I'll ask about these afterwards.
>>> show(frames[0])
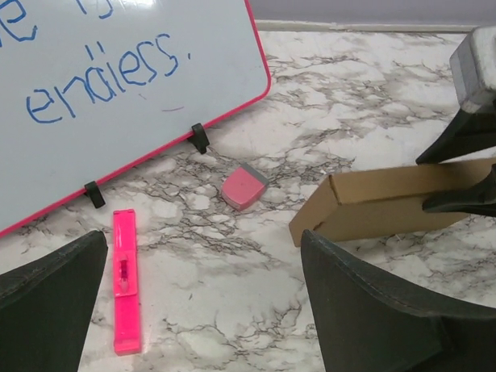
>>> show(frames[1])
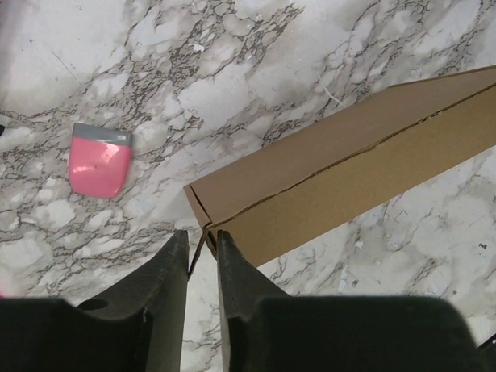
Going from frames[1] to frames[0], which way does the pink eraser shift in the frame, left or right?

Right.

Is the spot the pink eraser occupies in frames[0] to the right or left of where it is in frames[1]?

Right.

